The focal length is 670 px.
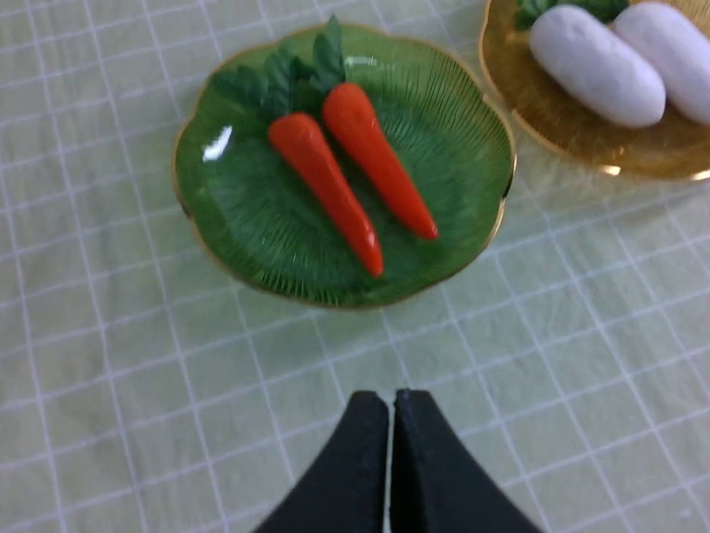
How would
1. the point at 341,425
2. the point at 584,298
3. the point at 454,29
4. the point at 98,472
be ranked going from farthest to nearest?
1. the point at 454,29
2. the point at 584,298
3. the point at 98,472
4. the point at 341,425

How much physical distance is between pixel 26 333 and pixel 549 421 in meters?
0.37

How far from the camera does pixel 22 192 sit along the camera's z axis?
1.730ft

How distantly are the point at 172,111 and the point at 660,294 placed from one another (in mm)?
409

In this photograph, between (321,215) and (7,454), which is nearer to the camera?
(7,454)

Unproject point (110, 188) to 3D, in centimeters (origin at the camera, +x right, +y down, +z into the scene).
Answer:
(-18.9, -6.0, 52.8)

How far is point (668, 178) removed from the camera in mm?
494

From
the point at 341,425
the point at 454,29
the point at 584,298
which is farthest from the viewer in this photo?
the point at 454,29

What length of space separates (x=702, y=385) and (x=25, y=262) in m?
0.49

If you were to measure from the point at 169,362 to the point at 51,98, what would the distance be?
0.25 meters

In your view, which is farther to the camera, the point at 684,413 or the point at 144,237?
the point at 144,237

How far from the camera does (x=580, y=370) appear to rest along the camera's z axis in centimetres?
46.5

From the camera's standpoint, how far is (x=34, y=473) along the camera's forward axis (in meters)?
0.44

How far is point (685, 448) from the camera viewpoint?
1.451 feet

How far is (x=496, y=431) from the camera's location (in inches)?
17.69

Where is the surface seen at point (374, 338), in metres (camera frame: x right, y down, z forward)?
(0.014, 0.052, 0.476)

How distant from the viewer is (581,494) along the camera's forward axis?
432mm

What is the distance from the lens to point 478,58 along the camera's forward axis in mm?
528

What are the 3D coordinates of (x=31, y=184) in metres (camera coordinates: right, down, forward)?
(-0.250, -0.063, 0.530)

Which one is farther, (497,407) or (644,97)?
(644,97)

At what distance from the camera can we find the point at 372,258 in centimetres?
48.2

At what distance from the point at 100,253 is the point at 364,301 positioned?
0.669 feet

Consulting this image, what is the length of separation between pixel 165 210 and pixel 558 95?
0.33m
